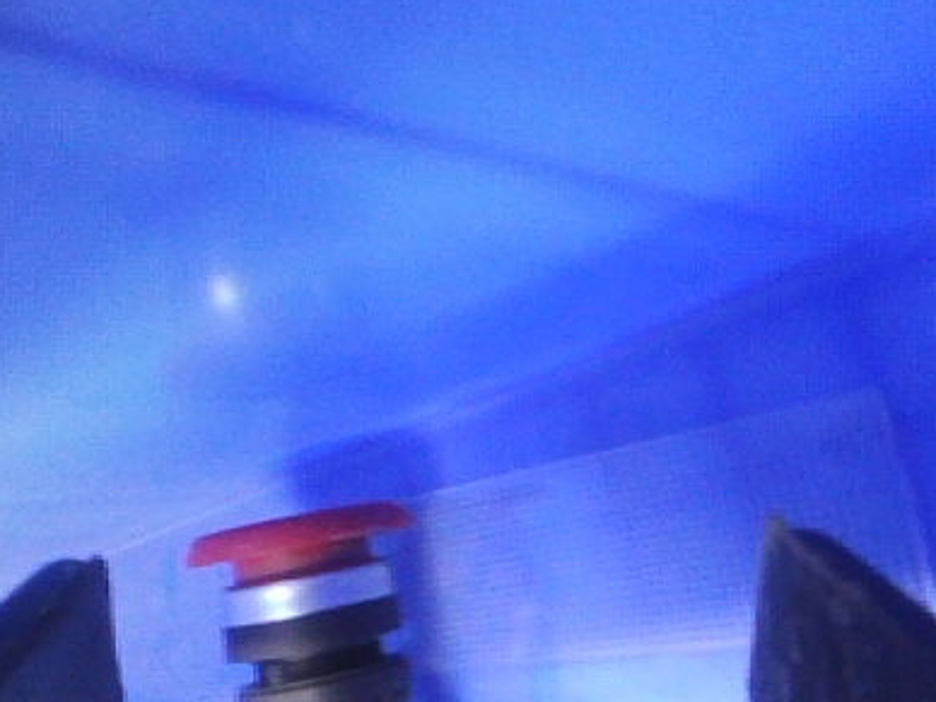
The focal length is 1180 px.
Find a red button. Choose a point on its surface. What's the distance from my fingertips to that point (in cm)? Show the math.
Where the fingertips would meet: at (440, 633), depth ≈ 11.7 cm
Red button: at (268, 551), depth ≈ 19.0 cm
Forward = object depth - fingertip depth = 19.0 - 11.7 = 7.3 cm
Right of the fingertips ≈ -2.6 cm
Down from the fingertips ≈ 0.7 cm
Straight-line distance = √(forward² + right² + down²) = √(7.3² + (-2.6)² + 0.7²) = 7.8 cm
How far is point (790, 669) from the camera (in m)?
0.11
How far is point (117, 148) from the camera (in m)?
0.10
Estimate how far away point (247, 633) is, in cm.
19.2
